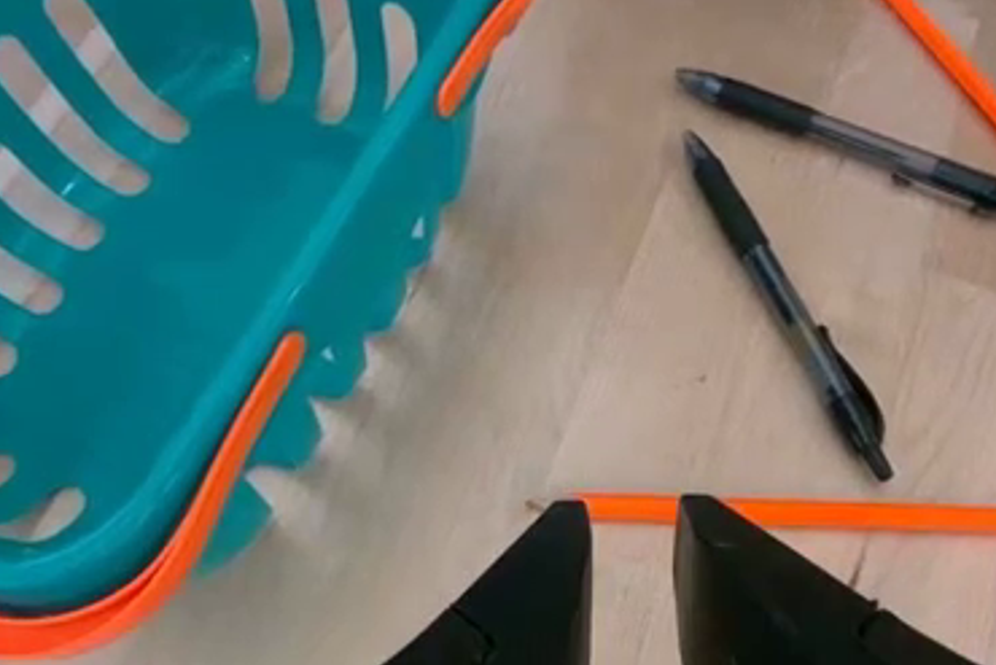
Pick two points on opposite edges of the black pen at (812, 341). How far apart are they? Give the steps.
True size ≈ 14.0 cm
Edges: (687, 133), (892, 474)
Apparent size = √((892 − 687)² + (474 − 133)²) = 398 px
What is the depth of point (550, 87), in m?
0.334
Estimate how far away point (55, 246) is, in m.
0.299
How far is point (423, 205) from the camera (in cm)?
24.7
